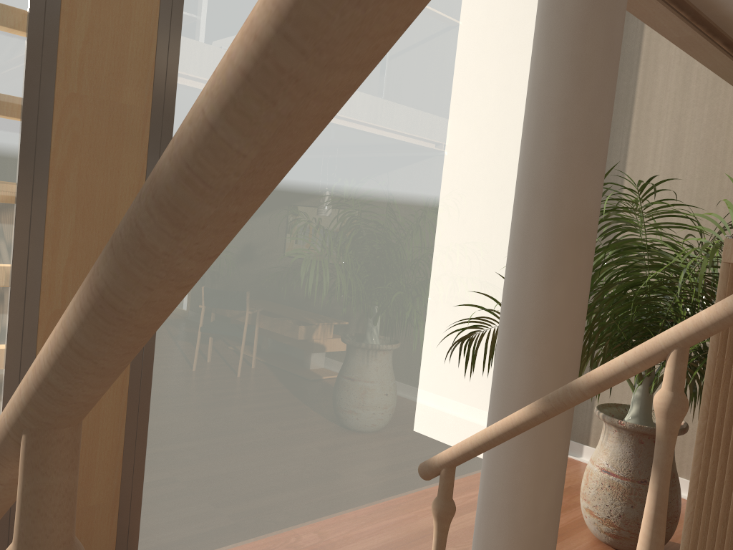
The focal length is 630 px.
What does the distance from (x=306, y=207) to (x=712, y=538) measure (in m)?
2.26

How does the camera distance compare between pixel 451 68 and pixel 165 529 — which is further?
pixel 451 68

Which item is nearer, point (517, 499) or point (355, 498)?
point (517, 499)

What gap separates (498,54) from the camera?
401cm

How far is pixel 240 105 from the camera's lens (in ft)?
0.65

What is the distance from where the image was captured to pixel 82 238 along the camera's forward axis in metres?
2.40

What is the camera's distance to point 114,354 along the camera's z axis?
0.97ft

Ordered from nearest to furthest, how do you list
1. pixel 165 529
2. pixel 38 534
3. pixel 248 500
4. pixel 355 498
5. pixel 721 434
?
pixel 38 534
pixel 721 434
pixel 165 529
pixel 248 500
pixel 355 498

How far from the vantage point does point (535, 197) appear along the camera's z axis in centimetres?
146

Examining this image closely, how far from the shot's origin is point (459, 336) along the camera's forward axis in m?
4.09

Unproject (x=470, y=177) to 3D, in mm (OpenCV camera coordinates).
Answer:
(651, -611, 3967)

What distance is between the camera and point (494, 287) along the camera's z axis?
429 centimetres

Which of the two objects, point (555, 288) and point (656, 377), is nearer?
point (555, 288)

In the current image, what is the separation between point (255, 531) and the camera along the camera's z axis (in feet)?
10.3

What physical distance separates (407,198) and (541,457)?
2.30m

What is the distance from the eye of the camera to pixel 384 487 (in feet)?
12.4

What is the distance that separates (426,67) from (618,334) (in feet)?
5.95

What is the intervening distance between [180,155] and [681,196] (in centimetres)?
482

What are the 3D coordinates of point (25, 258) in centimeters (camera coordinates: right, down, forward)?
(-122, -6, 228)

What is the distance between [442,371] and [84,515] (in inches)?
87.1

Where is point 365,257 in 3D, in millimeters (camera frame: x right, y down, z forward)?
(-6, -95, 3437)

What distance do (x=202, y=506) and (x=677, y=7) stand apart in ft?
9.22

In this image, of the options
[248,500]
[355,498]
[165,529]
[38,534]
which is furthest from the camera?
[355,498]
